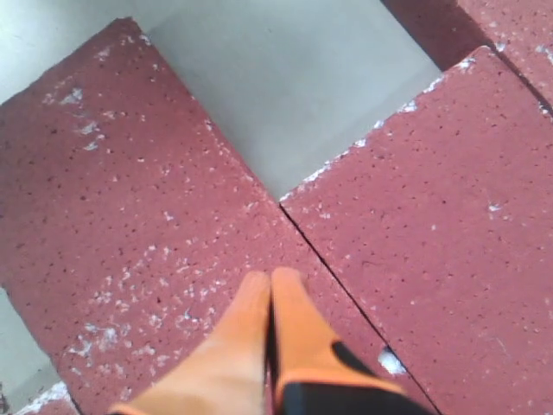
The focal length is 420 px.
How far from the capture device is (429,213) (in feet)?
0.609

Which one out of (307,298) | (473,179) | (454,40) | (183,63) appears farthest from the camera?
(183,63)

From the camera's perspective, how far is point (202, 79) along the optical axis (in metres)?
0.250

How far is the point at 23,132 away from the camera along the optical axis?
201 millimetres

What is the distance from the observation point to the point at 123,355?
0.183m

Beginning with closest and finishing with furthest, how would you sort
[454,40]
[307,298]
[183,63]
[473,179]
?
[307,298]
[473,179]
[454,40]
[183,63]

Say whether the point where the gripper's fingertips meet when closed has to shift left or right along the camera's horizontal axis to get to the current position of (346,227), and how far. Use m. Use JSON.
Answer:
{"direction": "right", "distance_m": 0.031}

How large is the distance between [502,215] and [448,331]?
0.179 feet

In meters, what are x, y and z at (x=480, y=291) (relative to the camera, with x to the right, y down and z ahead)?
(0.086, 0.043, 0.181)

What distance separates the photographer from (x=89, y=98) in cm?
20.1

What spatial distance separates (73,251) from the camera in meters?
0.190

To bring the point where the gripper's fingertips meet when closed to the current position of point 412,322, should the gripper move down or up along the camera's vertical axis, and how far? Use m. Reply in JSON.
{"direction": "down", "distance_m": 0.024}

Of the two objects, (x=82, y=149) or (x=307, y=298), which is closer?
(x=307, y=298)

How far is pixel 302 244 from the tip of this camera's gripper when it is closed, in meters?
0.069

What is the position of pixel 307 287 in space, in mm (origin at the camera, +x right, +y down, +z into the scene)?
(14, 42, 185)

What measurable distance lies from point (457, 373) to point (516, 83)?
128 mm

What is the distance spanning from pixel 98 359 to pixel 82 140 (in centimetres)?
9.7

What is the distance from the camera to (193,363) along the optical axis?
0.072 meters

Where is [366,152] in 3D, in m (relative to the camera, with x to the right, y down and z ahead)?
(0.041, -0.017, 0.190)

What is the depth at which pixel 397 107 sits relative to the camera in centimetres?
24.3

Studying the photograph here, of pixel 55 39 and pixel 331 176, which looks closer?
pixel 331 176

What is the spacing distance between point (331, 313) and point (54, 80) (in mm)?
167

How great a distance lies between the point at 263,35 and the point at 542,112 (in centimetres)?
15.0

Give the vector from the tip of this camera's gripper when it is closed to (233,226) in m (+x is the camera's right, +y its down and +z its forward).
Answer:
(-0.018, -0.016, 0.068)

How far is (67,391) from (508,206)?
0.205 metres

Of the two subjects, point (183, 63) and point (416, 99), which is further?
point (183, 63)

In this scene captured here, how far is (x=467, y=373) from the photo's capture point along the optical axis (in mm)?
177
